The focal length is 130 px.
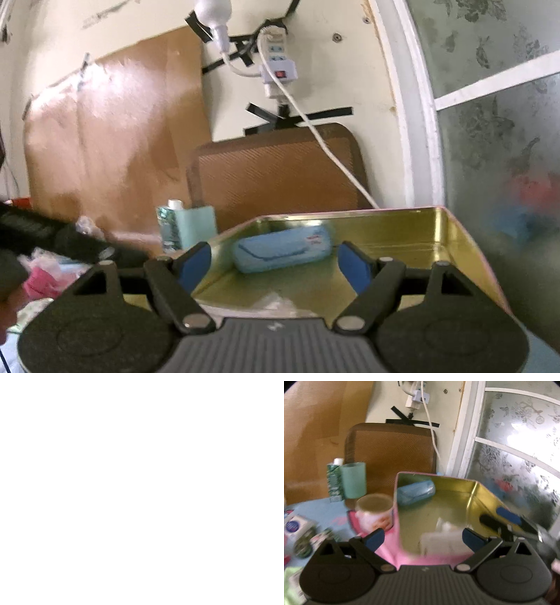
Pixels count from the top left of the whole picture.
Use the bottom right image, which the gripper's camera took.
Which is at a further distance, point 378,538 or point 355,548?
point 378,538

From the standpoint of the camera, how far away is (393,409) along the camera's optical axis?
14.19 inches

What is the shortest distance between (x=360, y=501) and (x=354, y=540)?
19.5cm

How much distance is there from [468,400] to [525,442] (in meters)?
0.318

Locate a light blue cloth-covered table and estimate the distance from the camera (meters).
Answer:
(318, 506), 0.282 meters

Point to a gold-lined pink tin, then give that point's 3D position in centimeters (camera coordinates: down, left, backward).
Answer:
[477,491], at (-3.0, -19.8, -46.0)

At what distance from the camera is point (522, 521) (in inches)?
7.19

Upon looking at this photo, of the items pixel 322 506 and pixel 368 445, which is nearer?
pixel 322 506

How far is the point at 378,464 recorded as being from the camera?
0.416 meters

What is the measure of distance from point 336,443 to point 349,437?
5.4 centimetres

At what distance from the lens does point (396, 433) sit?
0.393 meters

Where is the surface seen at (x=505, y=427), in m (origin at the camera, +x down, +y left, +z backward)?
(-0.288, -0.318, -0.377)

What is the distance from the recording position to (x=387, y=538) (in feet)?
0.800

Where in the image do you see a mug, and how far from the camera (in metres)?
[374, 512], 0.238 metres

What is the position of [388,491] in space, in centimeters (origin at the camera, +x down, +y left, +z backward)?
(-2.9, 13.0, -44.7)

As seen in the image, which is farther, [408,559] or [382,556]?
[382,556]

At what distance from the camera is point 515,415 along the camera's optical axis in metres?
0.323

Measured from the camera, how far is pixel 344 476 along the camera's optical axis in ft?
1.053

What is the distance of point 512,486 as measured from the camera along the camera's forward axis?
1.350 feet

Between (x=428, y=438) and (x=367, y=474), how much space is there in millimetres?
268
